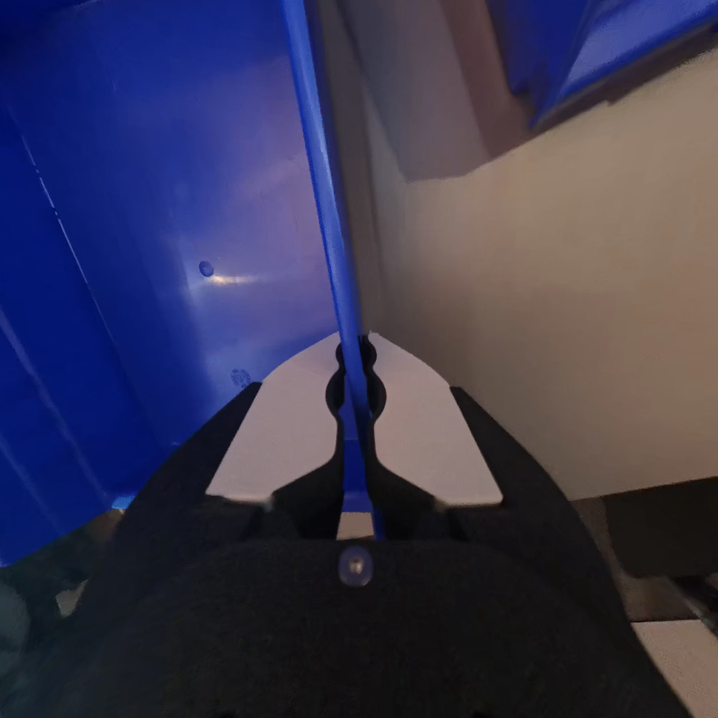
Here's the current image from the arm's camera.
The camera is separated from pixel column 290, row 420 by 8 cm.
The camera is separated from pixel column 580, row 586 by 5 cm.
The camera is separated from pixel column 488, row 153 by 15 cm.
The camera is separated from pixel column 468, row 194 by 16 cm.
